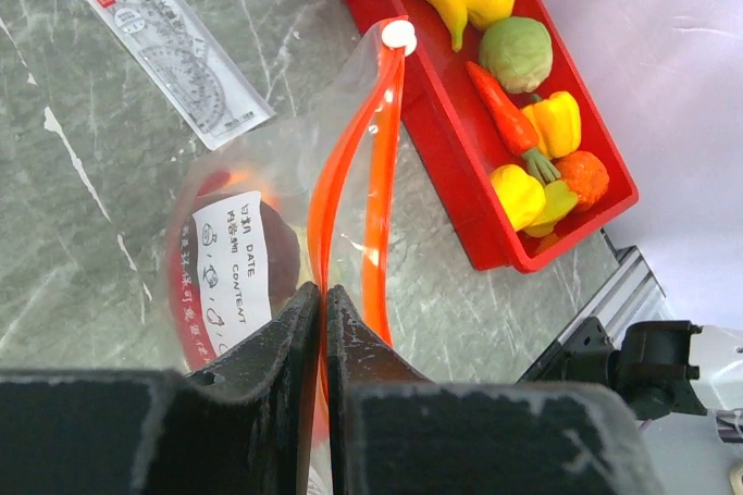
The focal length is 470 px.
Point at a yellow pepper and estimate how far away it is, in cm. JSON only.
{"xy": [558, 120], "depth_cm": 60.2}
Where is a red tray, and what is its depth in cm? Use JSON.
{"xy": [448, 136], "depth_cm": 48.2}
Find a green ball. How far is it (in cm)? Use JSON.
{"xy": [516, 52], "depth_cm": 58.5}
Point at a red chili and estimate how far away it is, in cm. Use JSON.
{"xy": [500, 106], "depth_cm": 60.3}
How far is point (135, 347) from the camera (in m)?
0.340
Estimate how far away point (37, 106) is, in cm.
35.3
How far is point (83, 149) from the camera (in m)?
0.361
